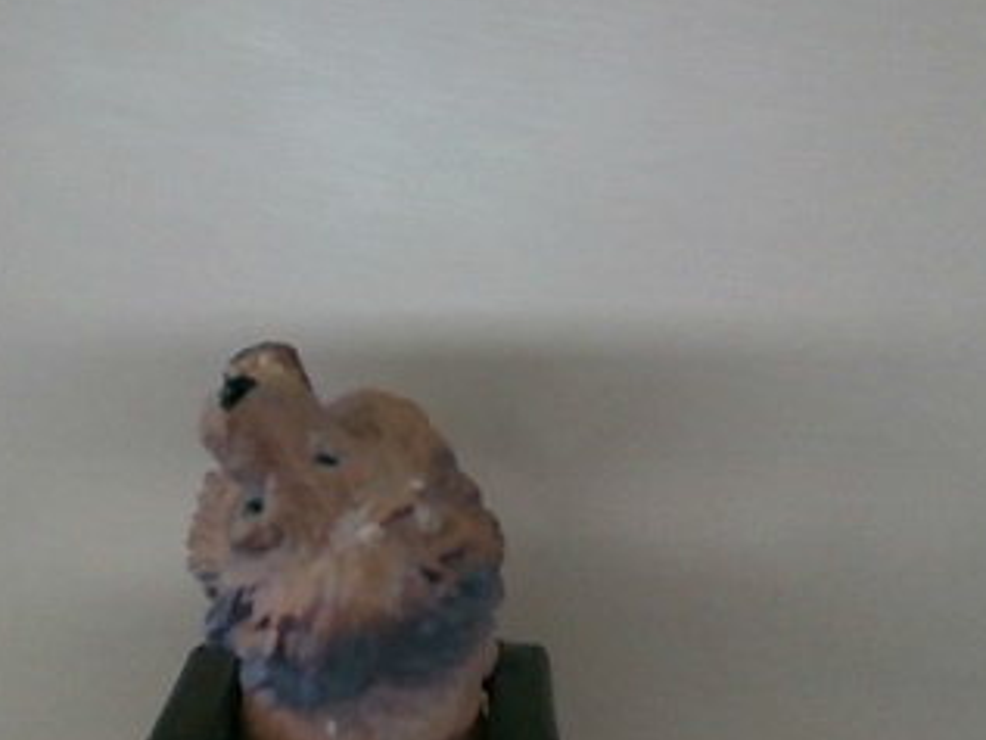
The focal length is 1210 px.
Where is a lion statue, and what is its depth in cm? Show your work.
Pixel: (340, 558)
Edges: (241, 668), (493, 668)
Apparent size = 493 - 241 = 252 px
Real size ~ 2.8 cm
Depth = focal length * real size / apparent size = 1210 * 2.8 / 252 = 13.4 cm
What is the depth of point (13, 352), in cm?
29.0
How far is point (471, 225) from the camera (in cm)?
28.7
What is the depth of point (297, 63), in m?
0.29
